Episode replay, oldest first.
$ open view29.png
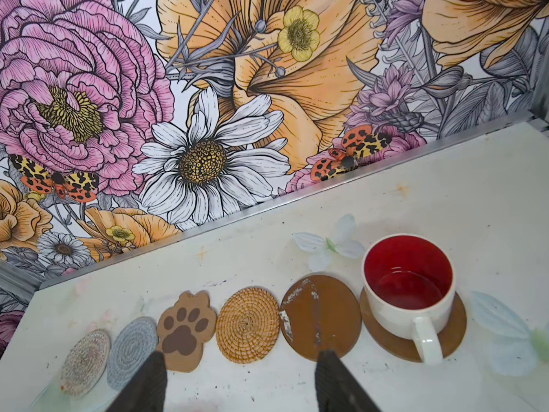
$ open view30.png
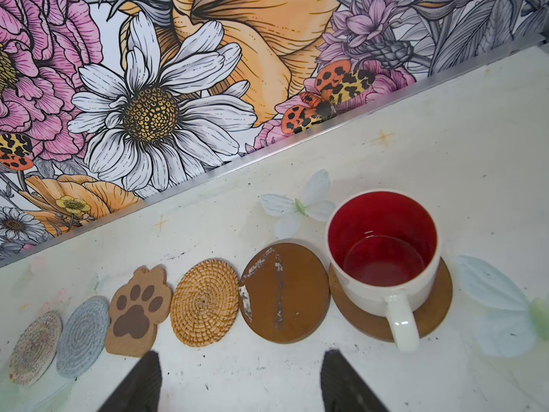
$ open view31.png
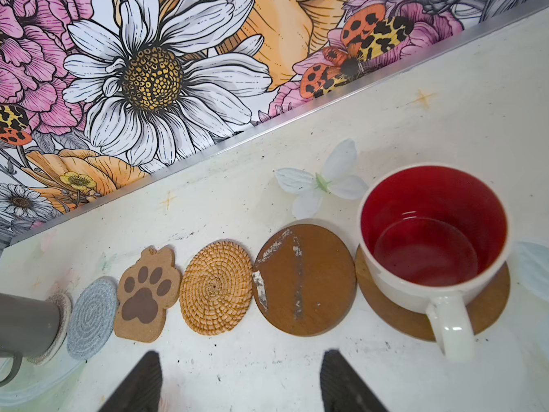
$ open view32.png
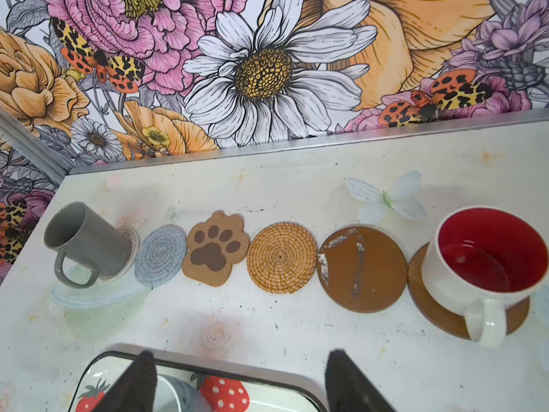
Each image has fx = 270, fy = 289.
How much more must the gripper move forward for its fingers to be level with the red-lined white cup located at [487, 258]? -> That'd be 18.5 centimeters.
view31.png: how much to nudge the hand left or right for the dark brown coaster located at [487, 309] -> Should be 19.0 centimeters to the right.
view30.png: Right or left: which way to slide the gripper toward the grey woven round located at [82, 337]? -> Left.
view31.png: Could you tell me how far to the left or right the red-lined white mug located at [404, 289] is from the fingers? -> About 10.7 centimeters to the right, I think.
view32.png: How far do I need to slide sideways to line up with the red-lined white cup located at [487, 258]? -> 27.9 centimeters to the right to line up with the red-lined white cup located at [487, 258].
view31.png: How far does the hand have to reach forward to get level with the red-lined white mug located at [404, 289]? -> The red-lined white mug located at [404, 289]: 7.2 centimeters.
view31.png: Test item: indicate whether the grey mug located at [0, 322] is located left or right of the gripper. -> My answer: left.
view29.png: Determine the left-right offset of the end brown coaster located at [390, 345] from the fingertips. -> Close to 17.8 centimeters to the right.
